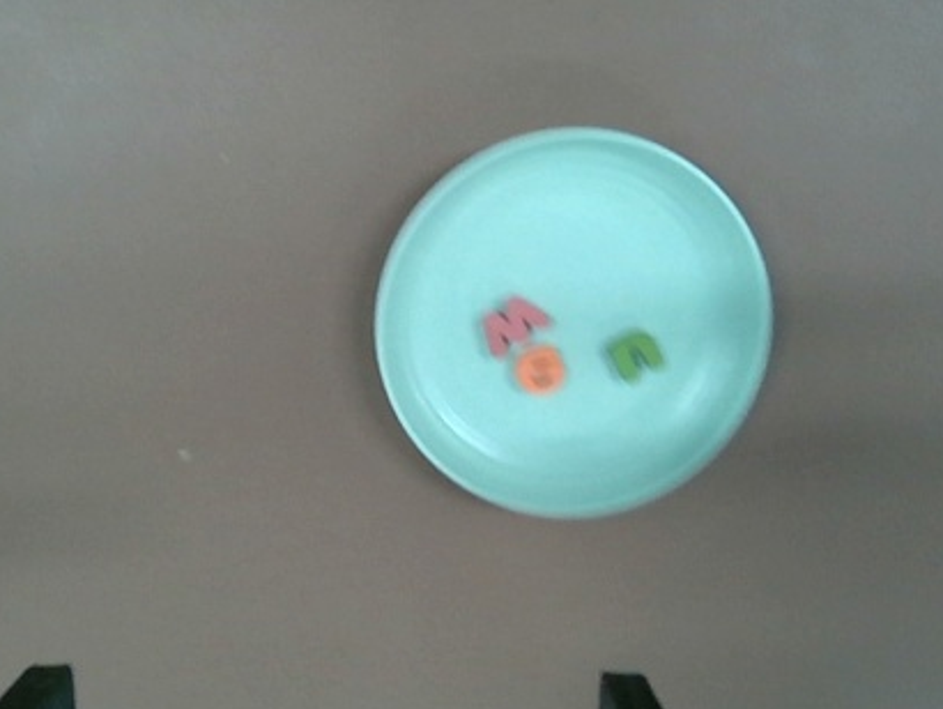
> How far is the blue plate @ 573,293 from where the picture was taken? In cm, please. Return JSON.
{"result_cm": 46.5}
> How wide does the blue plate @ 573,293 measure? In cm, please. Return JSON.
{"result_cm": 19.6}
